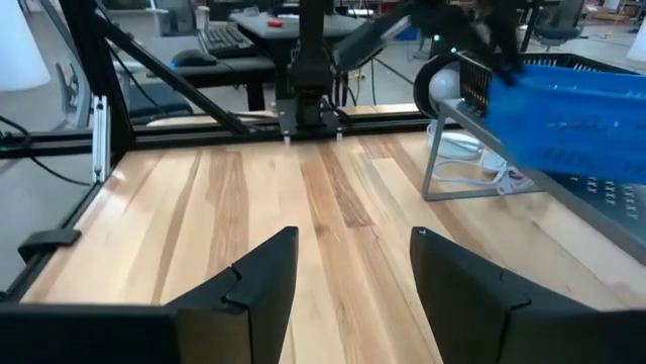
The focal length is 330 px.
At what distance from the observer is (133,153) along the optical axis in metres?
0.62

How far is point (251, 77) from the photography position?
962mm

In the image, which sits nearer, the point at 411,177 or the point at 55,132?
the point at 411,177

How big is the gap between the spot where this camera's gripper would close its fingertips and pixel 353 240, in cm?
32.1

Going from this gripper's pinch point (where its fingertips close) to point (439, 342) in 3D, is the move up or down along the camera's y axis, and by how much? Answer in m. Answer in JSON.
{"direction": "down", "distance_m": 0.023}

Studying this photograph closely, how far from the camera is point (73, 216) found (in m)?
0.45

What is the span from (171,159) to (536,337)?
636 millimetres

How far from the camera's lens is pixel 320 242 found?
1.377 ft

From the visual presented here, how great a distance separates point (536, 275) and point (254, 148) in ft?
1.64

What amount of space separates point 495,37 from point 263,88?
2.826 feet

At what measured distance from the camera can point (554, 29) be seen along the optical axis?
3.96 metres

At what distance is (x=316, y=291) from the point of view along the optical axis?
1.162 ft

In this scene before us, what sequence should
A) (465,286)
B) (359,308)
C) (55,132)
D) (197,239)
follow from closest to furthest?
(465,286) → (359,308) → (197,239) → (55,132)

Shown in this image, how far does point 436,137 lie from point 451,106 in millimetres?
52

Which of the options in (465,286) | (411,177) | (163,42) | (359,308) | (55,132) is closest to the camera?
(465,286)

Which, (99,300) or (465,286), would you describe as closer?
(465,286)

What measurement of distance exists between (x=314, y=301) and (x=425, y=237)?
0.900ft

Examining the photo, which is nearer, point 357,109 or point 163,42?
point 357,109

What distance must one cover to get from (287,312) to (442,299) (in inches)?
1.63

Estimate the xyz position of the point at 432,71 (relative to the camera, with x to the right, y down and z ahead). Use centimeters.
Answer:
(19.2, -19.6, 57.3)

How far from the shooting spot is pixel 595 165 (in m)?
0.25

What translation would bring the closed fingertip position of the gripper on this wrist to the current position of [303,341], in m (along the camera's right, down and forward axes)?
(-0.029, 0.129, 0.196)

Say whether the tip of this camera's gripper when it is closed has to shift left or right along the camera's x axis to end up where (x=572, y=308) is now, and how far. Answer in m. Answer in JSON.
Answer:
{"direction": "right", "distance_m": 0.034}

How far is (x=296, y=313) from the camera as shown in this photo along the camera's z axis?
33.1 centimetres

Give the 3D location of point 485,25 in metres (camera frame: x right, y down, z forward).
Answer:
(0.108, -0.105, 0.217)

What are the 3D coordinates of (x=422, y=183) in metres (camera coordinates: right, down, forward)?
(0.164, 0.000, 0.540)

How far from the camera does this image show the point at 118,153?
2.008ft
